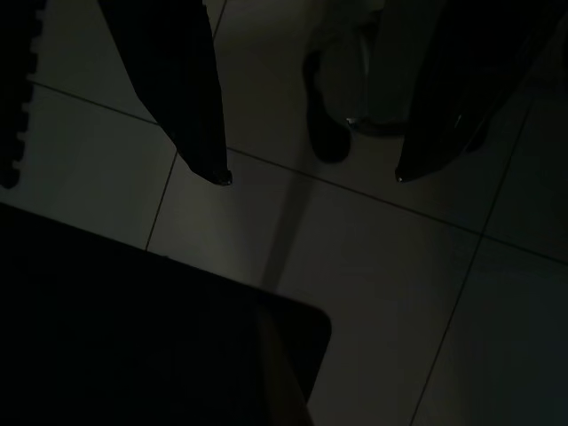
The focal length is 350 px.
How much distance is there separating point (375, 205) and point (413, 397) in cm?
39.1

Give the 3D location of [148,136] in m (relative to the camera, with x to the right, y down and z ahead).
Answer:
(-0.256, -0.155, 0.662)

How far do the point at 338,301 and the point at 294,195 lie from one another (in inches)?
8.63

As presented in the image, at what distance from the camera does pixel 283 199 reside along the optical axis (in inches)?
25.86

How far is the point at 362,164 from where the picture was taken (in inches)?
25.42

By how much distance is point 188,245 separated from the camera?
67.3 cm

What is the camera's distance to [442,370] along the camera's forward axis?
2.247ft

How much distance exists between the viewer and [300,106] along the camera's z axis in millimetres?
637

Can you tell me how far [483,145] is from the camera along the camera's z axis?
0.639m

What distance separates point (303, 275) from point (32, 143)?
0.575m

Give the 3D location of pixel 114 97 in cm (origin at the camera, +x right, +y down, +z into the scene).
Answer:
(-32.0, -22.9, 66.1)

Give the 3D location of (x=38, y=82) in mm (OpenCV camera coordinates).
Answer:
(-463, -257, 658)

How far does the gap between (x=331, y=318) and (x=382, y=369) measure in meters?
0.146

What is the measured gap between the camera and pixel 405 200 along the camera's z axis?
2.137 ft

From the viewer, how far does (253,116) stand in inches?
25.37

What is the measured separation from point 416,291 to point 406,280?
0.030 meters

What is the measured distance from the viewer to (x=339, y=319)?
2.224 feet

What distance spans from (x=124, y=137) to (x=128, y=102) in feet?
0.215
